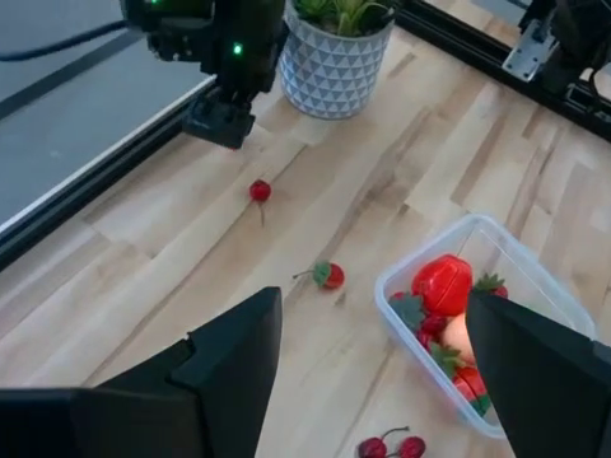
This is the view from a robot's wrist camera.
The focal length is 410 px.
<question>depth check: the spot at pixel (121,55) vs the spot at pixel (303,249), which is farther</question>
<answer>The spot at pixel (121,55)</answer>
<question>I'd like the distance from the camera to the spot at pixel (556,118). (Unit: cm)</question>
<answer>62.0 centimetres</answer>
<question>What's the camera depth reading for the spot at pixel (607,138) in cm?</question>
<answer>60.6 centimetres</answer>
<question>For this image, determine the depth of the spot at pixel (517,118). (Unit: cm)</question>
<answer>60.9 centimetres</answer>
